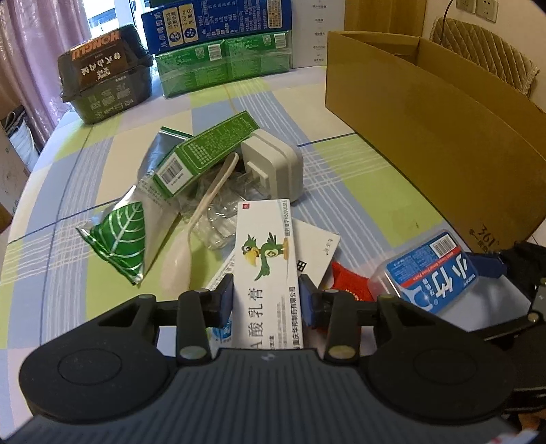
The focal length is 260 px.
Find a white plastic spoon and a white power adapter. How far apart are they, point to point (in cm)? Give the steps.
White plastic spoon: pixel (177, 265), depth: about 18.5 cm
White power adapter: pixel (272, 161), depth: about 21.2 cm
Gap across the image: about 11.2 cm
Depth gap = 21.2 - 18.5 = 2.7 cm
Straight-line distance = sqrt(gap across the image^2 + depth gap^2) = sqrt(11.2^2 + 2.7^2) = 11.5 cm
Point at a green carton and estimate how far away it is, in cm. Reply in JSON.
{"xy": [198, 67], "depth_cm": 40.5}
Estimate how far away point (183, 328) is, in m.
0.072
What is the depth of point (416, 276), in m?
0.148
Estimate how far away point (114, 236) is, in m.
0.204
